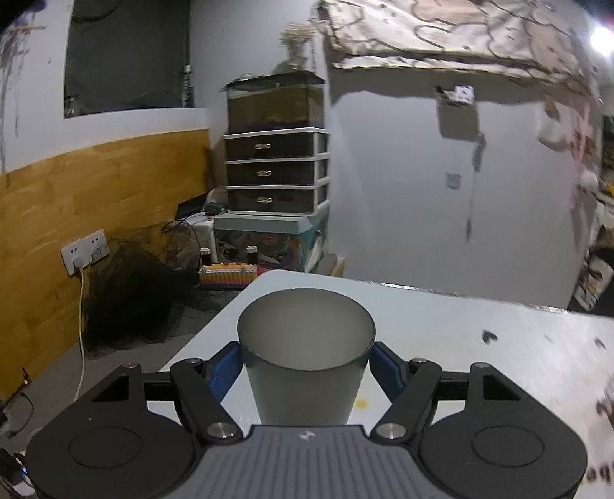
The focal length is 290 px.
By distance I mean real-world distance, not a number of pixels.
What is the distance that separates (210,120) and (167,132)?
0.246 m

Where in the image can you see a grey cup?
[305,353]

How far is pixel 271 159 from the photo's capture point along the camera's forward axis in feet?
2.832

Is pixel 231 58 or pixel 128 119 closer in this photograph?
pixel 128 119

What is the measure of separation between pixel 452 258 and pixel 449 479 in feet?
3.639

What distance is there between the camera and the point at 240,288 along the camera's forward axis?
2.892 feet

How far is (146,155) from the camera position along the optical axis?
0.843 m

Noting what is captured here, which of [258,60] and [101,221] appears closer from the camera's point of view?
[101,221]

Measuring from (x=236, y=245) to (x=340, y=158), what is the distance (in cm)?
50.2

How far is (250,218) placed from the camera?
0.914m

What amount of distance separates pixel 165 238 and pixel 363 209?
0.749 meters

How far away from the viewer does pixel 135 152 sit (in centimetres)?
79.6

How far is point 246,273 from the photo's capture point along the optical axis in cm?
87.7

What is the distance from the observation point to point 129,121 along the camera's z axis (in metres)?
0.739

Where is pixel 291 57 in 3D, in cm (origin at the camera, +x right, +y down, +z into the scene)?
(-5.4, -78.5, 78.6)

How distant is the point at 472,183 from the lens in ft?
2.840

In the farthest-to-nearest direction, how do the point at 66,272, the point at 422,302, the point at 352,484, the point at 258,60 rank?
1. the point at 258,60
2. the point at 66,272
3. the point at 422,302
4. the point at 352,484

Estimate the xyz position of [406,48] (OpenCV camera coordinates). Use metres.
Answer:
(0.336, -0.779, 0.680)
